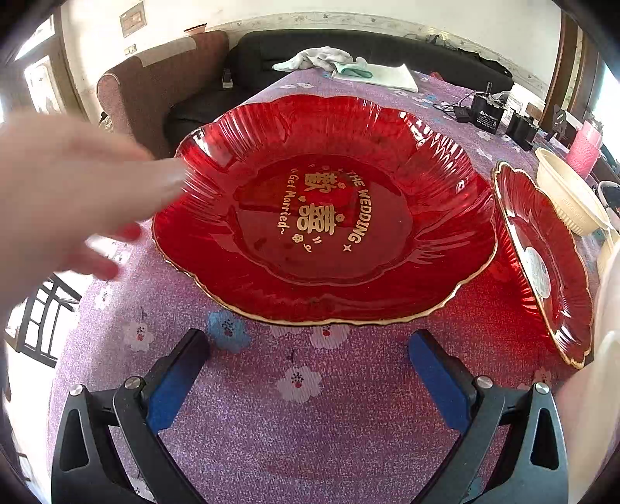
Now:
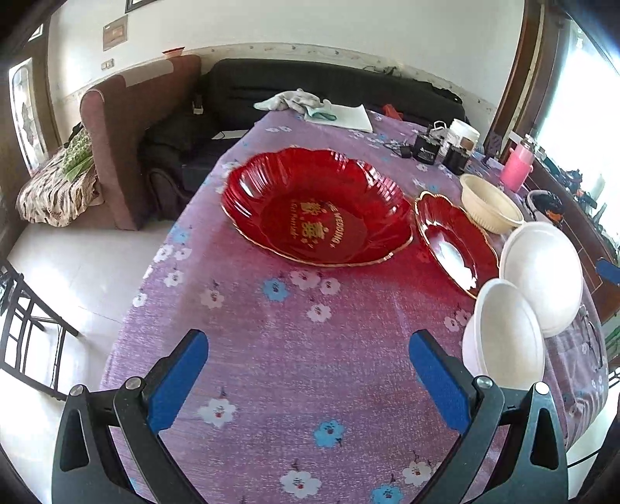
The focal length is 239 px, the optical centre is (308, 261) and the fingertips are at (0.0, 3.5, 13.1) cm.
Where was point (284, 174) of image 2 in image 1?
[280, 131]
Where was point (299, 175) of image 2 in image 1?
[304, 132]
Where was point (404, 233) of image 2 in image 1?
[480, 236]
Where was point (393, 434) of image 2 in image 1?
out of view
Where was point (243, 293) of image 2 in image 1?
[178, 332]
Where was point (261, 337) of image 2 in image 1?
[195, 411]
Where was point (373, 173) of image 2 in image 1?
[422, 125]
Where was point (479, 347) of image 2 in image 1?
out of view
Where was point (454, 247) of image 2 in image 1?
[538, 256]
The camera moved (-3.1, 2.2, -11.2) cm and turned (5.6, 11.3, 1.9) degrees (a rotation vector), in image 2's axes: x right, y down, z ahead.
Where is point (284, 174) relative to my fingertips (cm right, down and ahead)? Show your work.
Match in image 1: (280, 131)
Lens distortion: large, but it mostly cancels out here
Corrected for the turn = (280, 131) rotated by (-5.6, -11.3, -1.9) degrees = (229, 157)
Disparity in x = 229 - 284 = -55 px
Pixels from centre = 229 - 308 = -79 px
Depth = (focal length × move right - pixels from centre × move ahead) / disparity = (239 × (-3.1) - (-79) × (-11.2)) / (-55) = (-740.9 - 884.8) / (-55) = -1625.7 / (-55) = 29.6 cm
Right of the camera ≈ -3.2 cm
Down from the camera ≈ -11.3 cm
From the fingertips = (right, down, depth) - fingertips = (-3.2, -11.3, 29.6) - (0.0, 3.5, 13.1) = (-3.2, -14.8, 16.5) cm
Between the fingers? no
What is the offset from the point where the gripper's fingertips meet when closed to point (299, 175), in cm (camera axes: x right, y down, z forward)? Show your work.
Match in image 1: (304, 132)
Lens distortion: large, but it mostly cancels out here
Corrected for the turn = (304, 132) rotated by (-5.6, -11.3, -1.9) degrees = (253, 159)
Disparity in x = 253 - 299 = -46 px
Pixels from centre = 253 - 308 = -55 px
Depth = (focal length × move right - pixels from centre × move ahead) / disparity = (239 × (-3.1) - (-55) × (-11.2)) / (-46) = (-740.9 - 616) / (-46) = -1356.9 / (-46) = 29.5 cm
Right of the camera ≈ -1.2 cm
Down from the camera ≈ -11.1 cm
From the fingertips = (right, down, depth) - fingertips = (-1.2, -11.1, 29.5) - (0.0, 3.5, 13.1) = (-1.2, -14.6, 16.4) cm
Between the fingers? no
